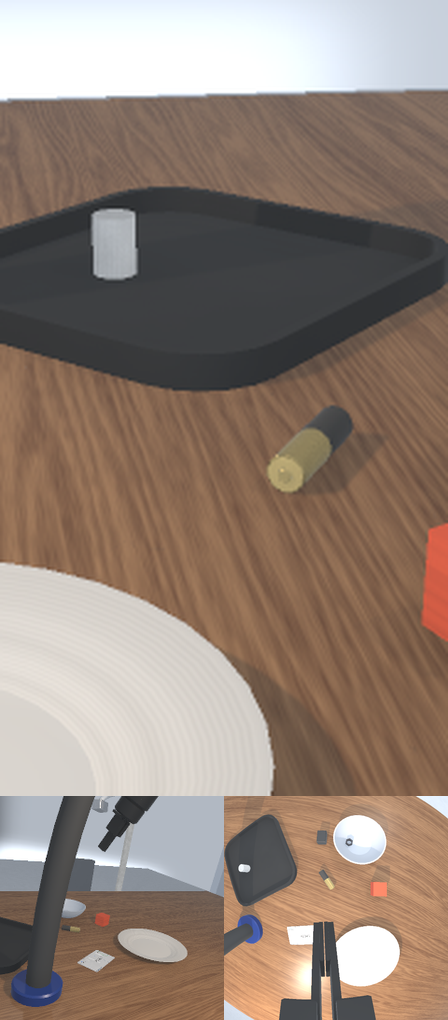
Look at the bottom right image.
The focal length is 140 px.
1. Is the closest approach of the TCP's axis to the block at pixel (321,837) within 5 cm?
yes
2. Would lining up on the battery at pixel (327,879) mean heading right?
yes
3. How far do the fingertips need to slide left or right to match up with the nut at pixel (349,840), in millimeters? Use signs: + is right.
68
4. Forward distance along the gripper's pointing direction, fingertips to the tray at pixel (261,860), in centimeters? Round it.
29
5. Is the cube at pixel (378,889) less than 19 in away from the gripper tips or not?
yes
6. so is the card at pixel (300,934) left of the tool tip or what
yes
